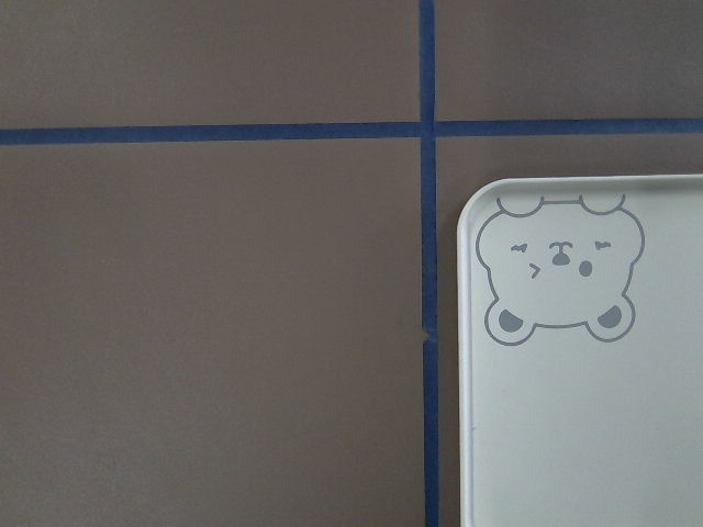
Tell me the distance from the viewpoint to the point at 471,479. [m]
About 0.346m.
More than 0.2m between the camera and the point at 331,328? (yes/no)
Yes
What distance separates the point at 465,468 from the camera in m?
Roughly 0.339m.
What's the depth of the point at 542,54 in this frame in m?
That's 0.330m.
